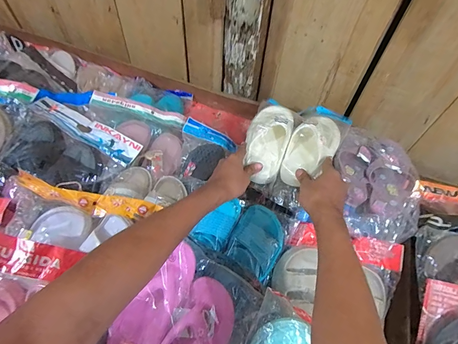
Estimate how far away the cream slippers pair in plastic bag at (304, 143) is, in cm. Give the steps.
Edges: (247, 128), (348, 128)
True span ≈ 22.2 cm
Span in pixels = 348 - 247 = 101 px
Focal length ≈ 290 px
Depth = focal length × true span / span in pixels = 290 × 22.2 / 101 = 63.7 cm
